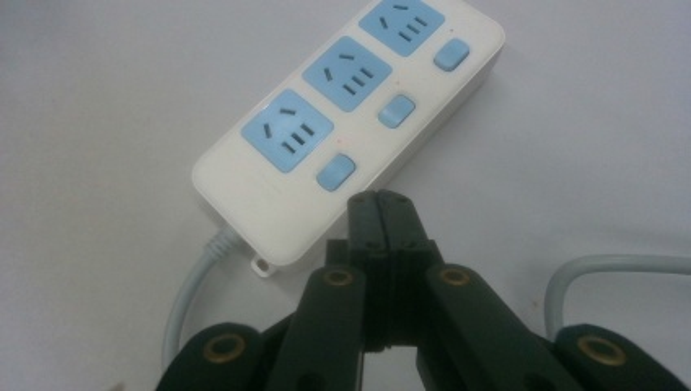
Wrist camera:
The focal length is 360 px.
Prompt: Would you say the switch near x=336, y=171 sits under 100 mm away from the camera?
Response: no

Prompt: How far would I have to move to get from the switch near x=336, y=171 to the point at x=75, y=225 in a straight line? In millimetres, please. Use a full sentence.
Response: The estimated distance from the point at x=75, y=225 to the switch near x=336, y=171 is 151 mm.

Prompt: Range to the point at x=629, y=220? In millimetres, please. Use a full sentence.
Response: Judging by eye, the point at x=629, y=220 is 177 mm from the camera.

Prompt: What distance separates the point at x=414, y=127 from the camera? In millimetres, please. Use a full sentence.
Response: From the lens, the point at x=414, y=127 is about 167 mm away.

Prompt: How far does the camera sit from the point at x=75, y=225? In millimetres, please. Use a full sentence.
Response: The point at x=75, y=225 appears at a camera distance of 194 mm.

